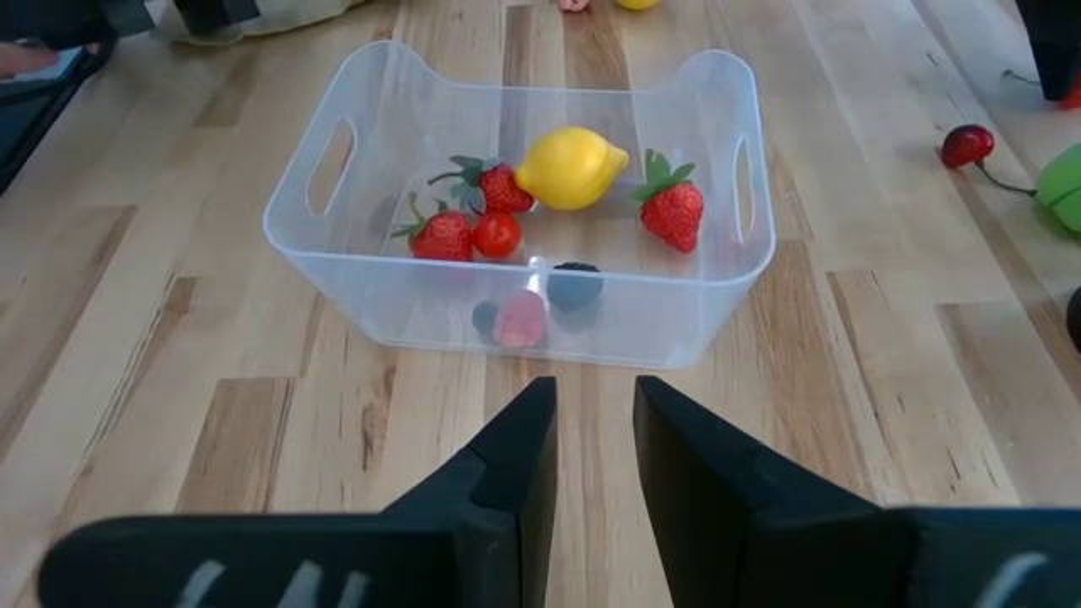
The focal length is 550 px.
- Which way across the photo must the yellow lemon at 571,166 be dragged so that it reaches the red cherry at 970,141? Answer right or left.
= right
- what move in the camera's directions, left/right, up/down and forward/back, gets the red cherry at 970,141 to where the tupperware at 418,119 is? I need it in millimeters. Use signs: + is right and down and forward.
= [-323, -20, +25]
- In terms of width, is the yellow lemon larger than 20 millimetres? Reply YES or NO.
= YES
